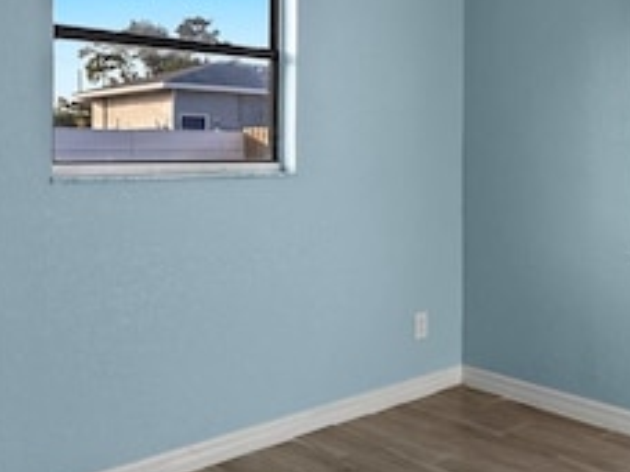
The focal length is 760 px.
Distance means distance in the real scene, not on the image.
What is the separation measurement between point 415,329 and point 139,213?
1.58 metres

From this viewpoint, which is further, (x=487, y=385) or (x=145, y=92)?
(x=487, y=385)

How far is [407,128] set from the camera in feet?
12.6

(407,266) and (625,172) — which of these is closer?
(625,172)

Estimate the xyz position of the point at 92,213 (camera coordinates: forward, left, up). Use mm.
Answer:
(2950, 757, 99)

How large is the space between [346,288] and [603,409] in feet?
4.32

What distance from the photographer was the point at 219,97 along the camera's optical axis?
330 cm

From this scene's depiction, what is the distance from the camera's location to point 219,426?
3.33 meters

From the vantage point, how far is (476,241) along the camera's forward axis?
13.2ft

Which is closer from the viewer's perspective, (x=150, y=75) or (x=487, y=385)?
(x=150, y=75)

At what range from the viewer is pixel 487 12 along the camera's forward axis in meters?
3.81

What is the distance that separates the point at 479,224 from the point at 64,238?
204cm

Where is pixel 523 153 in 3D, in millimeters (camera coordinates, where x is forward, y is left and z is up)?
(3702, -1067, 420)

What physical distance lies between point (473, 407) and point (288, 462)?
40.1 inches

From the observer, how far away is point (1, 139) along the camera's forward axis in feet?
8.99

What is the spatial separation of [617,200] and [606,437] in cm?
106

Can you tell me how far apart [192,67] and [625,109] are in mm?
1893

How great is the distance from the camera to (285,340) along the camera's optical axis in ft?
11.5

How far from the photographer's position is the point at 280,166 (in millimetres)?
3473

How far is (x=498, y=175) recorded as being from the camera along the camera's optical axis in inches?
152

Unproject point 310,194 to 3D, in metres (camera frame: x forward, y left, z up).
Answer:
(3.52, -0.01, 0.20)
